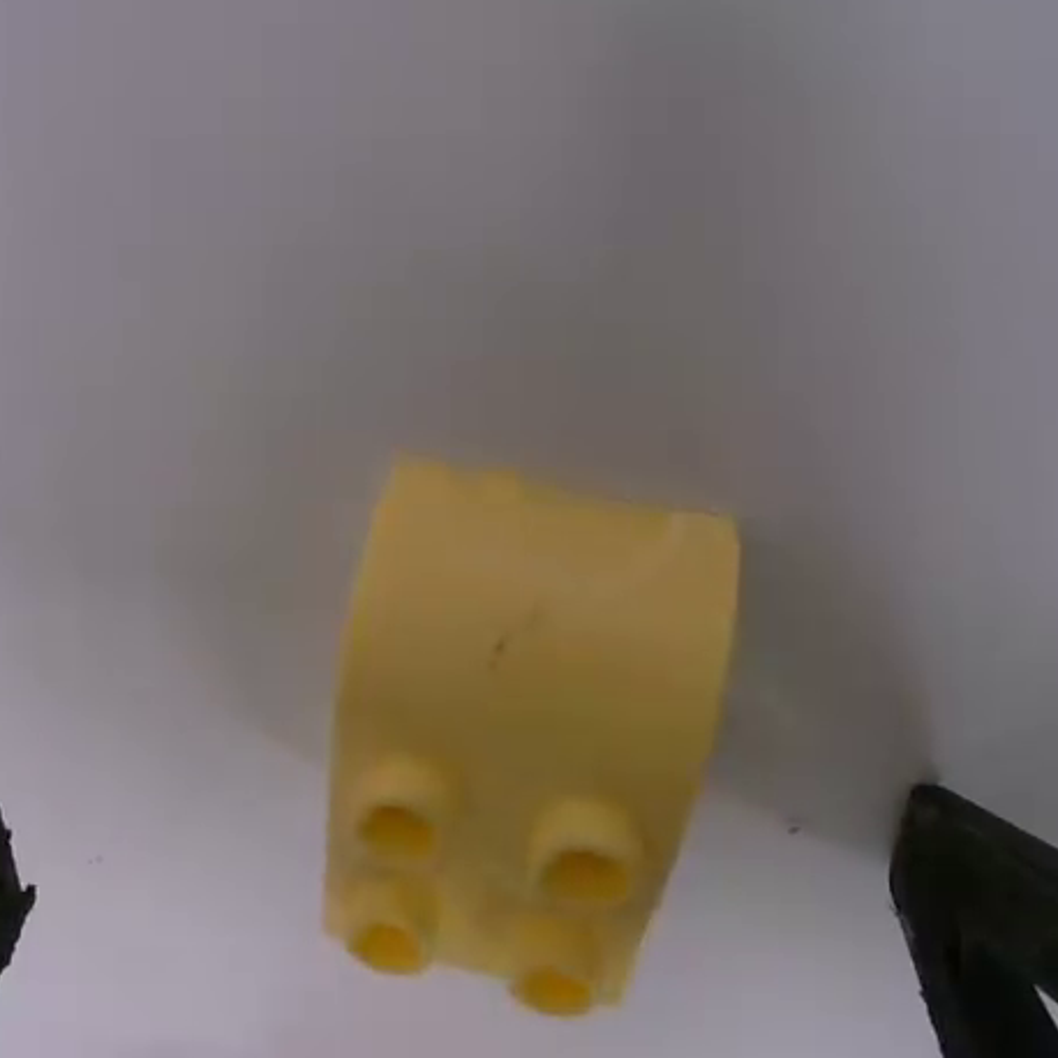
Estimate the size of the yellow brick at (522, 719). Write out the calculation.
Actual span: about 4.9 cm
Endpoints: (471, 970), (569, 490)
Apparent span = sqrt((569 - 471)^2 + (970 - 490)^2) = 490 px
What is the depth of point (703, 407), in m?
0.079
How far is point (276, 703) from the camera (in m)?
0.107
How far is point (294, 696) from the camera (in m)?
0.106
